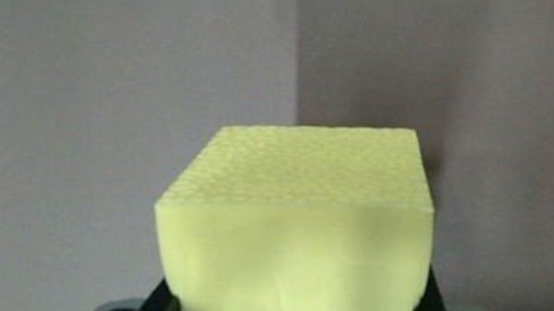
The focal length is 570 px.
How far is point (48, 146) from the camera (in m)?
0.247
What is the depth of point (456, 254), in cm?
23.9
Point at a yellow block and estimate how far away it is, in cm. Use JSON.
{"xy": [296, 231], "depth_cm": 12.1}
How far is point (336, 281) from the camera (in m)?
0.124
